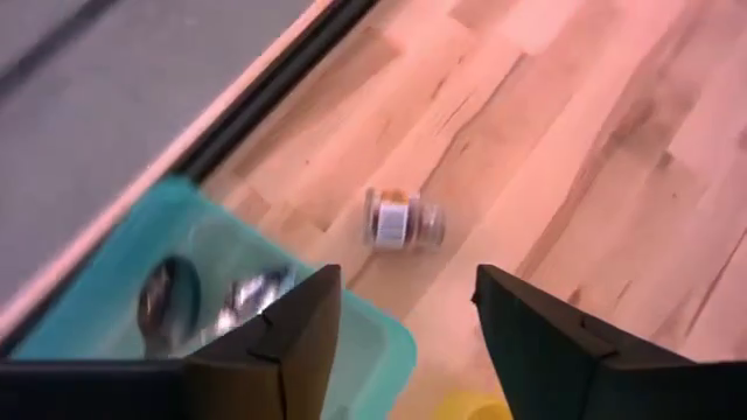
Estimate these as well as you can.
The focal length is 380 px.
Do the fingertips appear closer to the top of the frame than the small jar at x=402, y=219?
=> no
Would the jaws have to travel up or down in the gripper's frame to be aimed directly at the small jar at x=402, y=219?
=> down
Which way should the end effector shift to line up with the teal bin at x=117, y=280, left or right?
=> left
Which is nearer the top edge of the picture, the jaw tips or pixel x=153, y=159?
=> pixel x=153, y=159
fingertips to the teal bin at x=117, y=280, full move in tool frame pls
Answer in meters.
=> left 0.195, then down 0.080, then forward 0.136
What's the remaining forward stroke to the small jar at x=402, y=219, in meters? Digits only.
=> 0.138
